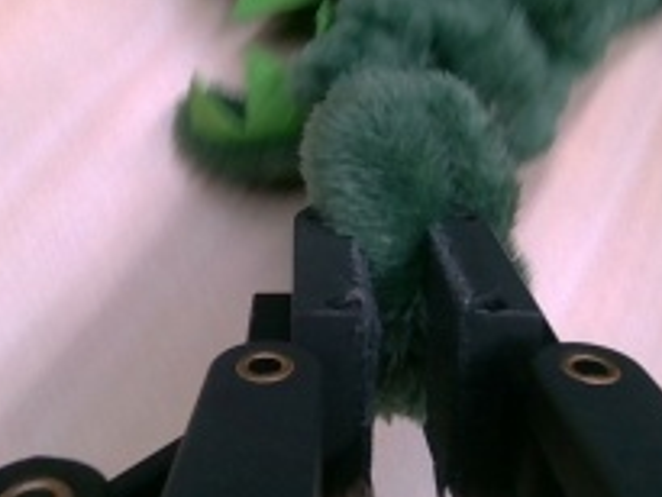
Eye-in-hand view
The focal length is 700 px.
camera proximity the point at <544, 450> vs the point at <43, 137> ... point at <544, 450>
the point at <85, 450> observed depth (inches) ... 5.4
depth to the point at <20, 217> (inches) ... 5.8
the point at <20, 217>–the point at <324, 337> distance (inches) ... 3.8
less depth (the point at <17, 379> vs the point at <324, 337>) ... point at <324, 337>
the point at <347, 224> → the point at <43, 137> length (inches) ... 3.6
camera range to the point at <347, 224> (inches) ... 3.8
